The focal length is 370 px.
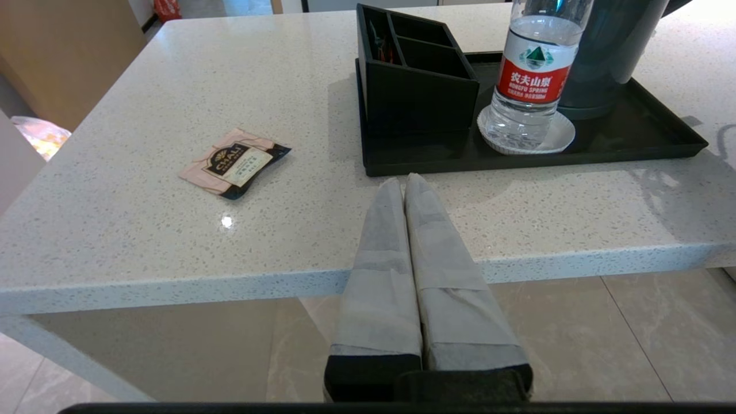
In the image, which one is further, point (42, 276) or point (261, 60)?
point (261, 60)

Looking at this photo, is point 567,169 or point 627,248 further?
point 567,169

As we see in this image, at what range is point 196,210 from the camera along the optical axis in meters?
0.36

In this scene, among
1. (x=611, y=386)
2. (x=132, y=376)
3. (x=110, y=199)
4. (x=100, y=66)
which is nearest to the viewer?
(x=110, y=199)

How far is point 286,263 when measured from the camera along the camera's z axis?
0.32m

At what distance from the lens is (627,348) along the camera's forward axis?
110.8cm

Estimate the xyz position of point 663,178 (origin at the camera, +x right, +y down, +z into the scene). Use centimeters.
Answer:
(29.6, -3.6, 37.8)

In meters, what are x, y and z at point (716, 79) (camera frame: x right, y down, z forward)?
(0.483, -0.188, 0.523)

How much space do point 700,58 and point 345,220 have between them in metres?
0.61

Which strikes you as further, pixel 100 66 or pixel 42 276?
pixel 100 66

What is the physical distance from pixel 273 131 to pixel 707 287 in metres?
1.50

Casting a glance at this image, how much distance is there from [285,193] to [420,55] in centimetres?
22.6

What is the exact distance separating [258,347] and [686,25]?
3.770 ft

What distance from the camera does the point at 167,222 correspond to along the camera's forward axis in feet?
1.15

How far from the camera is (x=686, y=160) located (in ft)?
1.30

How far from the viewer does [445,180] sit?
0.38 metres

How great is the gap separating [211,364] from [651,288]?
133.5 cm

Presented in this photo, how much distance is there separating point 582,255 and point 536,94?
0.500 feet

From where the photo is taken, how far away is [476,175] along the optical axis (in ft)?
1.26

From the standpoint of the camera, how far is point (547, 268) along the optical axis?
1.067 ft

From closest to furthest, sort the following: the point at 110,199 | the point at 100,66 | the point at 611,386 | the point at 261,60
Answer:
the point at 110,199
the point at 261,60
the point at 611,386
the point at 100,66

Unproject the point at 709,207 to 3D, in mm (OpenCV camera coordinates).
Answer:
(317, -6, 349)

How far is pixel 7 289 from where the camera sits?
0.31 metres
